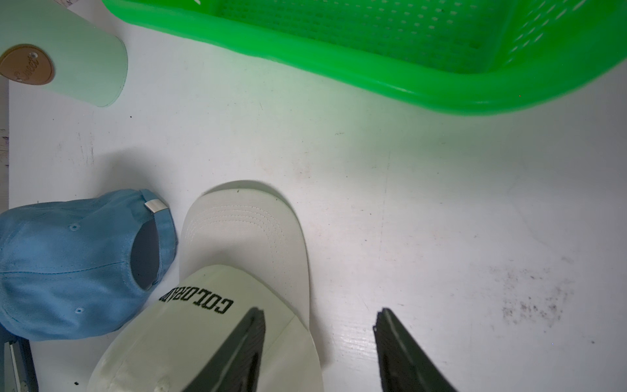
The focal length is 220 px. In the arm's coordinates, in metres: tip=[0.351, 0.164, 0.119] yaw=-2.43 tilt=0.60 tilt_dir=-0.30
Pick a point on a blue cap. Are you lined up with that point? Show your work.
Blue cap: pixel (88, 253)
Going straight down, the gripper lands at: (359, 258)
Offset right in the image ≈ -0.257 m
Offset up in the image ≈ -0.002 m
Image right, in the arm's axes = (cos(yaw), sin(yaw)) = (cos(-2.43), sin(-2.43)) = (-0.757, -0.653)
Image up, in the arm's axes = (-sin(yaw), cos(yaw)) = (0.653, -0.757)
Move = offset right × image right + offset up × image up = -0.257 × (-0.757, -0.653) + (-0.002) × (0.653, -0.757) = (0.193, 0.169) m
New position = tip + move = (0.351, 0.164) + (0.193, 0.169) = (0.544, 0.333) m
Distance to move = √(0.193² + 0.169²) = 0.257 m
Lined up (within 0.02 m)? 0.257 ≥ 0.02, so no
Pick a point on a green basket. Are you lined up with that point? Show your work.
Green basket: pixel (460, 56)
Going straight down, the gripper lands at: (359, 258)
Offset right in the image ≈ 0.081 m
Offset up in the image ≈ 0.158 m
Image right, in the arm's axes = (cos(yaw), sin(yaw)) = (cos(-2.43), sin(-2.43)) = (-0.757, -0.653)
Image up, in the arm's axes = (-sin(yaw), cos(yaw)) = (0.653, -0.757)
Move = offset right × image right + offset up × image up = 0.081 × (-0.757, -0.653) + 0.158 × (0.653, -0.757) = (0.042, -0.172) m
New position = tip + move = (0.351, 0.164) + (0.042, -0.172) = (0.393, -0.008) m
Distance to move = √(0.042² + (-0.172)²) = 0.177 m
Lined up (within 0.02 m)? 0.177 ≥ 0.02, so no
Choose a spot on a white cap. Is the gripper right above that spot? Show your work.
White cap: pixel (242, 242)
Going straight down, the gripper lands at: (359, 258)
Offset right in the image ≈ -0.131 m
Offset up in the image ≈ 0.005 m
Image right, in the arm's axes = (cos(yaw), sin(yaw)) = (cos(-2.43), sin(-2.43)) = (-0.757, -0.653)
Image up, in the arm's axes = (-sin(yaw), cos(yaw)) = (0.653, -0.757)
Move = offset right × image right + offset up × image up = -0.131 × (-0.757, -0.653) + 0.005 × (0.653, -0.757) = (0.102, 0.082) m
New position = tip + move = (0.351, 0.164) + (0.102, 0.082) = (0.453, 0.246) m
Distance to move = √(0.102² + 0.082²) = 0.131 m
Lined up (within 0.02 m)? 0.131 ≥ 0.02, so no
